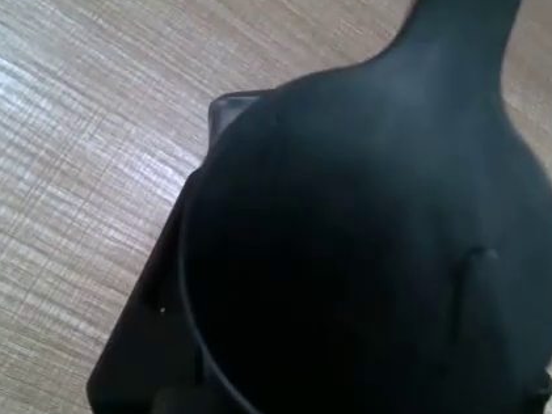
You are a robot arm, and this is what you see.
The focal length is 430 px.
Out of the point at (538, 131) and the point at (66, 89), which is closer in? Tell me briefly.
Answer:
That's the point at (66, 89).
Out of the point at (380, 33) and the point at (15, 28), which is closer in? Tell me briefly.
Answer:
That's the point at (15, 28).
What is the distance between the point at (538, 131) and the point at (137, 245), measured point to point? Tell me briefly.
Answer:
roughly 8.6 inches
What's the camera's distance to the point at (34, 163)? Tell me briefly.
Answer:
Close to 5.9 inches.
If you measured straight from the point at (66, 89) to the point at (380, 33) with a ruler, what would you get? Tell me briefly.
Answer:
Just about 6.0 inches.
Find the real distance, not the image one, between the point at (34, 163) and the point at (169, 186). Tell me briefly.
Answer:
2.0 inches or so.
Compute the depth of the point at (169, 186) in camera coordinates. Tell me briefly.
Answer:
Its depth is about 6.5 inches.
